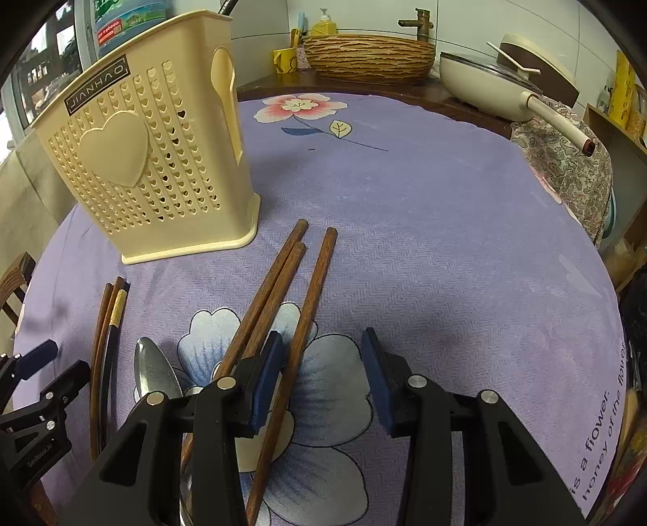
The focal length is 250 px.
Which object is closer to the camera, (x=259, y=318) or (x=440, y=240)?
(x=259, y=318)

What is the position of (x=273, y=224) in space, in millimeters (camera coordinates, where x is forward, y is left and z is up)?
(181, 37, 36)

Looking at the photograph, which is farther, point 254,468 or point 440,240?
point 440,240

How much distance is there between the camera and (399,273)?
148 mm

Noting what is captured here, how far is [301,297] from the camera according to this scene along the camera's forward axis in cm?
14.3

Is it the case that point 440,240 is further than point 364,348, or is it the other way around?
point 440,240

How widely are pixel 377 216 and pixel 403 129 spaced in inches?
7.58

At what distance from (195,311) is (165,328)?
0.082 ft

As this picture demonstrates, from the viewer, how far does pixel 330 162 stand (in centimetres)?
23.1

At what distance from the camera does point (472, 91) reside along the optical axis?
0.36 m

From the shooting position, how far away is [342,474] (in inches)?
3.36

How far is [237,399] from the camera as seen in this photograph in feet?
0.23

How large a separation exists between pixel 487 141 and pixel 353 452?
380mm

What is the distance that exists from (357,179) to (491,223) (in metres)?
0.12

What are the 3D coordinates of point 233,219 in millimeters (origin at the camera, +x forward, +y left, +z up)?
(155, 60, 35)

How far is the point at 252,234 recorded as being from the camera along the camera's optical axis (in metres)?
0.17

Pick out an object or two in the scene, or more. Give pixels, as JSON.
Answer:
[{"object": "white pan", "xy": [485, 81]}, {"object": "woven basket", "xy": [368, 52]}]

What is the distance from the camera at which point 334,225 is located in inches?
6.96
